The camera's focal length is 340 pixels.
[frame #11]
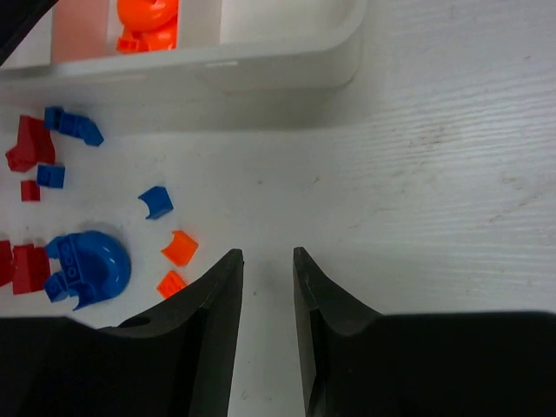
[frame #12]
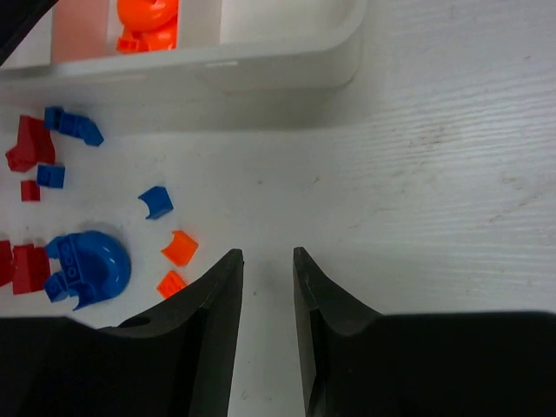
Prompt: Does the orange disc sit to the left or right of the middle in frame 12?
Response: Left.

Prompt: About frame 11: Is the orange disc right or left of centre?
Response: Left.

